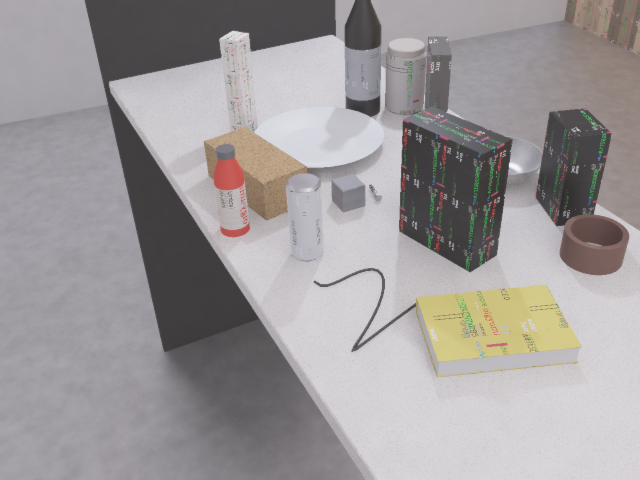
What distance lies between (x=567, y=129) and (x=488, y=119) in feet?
8.192

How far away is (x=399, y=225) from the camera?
1.174 metres

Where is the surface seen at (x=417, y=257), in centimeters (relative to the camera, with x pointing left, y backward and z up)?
(-15.4, -112.3, -2.8)

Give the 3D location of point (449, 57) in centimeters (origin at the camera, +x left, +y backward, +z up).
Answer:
(-24.5, -134.9, 34.5)

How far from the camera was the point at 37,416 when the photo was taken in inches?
81.55

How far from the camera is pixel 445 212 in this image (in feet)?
3.524

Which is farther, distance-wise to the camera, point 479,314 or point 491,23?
point 491,23

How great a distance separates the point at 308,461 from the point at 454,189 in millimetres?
1121

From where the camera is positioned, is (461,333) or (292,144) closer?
(461,333)

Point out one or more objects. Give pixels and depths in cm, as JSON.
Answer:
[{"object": "plate", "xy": [323, 135], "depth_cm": 146.4}, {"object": "box", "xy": [453, 186], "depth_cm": 103.8}]

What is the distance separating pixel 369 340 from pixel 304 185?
0.250 metres

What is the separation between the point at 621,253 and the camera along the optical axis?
1.059m

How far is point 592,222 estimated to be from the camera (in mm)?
1117

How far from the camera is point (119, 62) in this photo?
1730mm

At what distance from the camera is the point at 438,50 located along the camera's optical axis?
136.6 cm

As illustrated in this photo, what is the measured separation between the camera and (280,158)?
1.245m

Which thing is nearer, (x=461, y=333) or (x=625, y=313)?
(x=461, y=333)

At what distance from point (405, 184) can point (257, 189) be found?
0.254 m
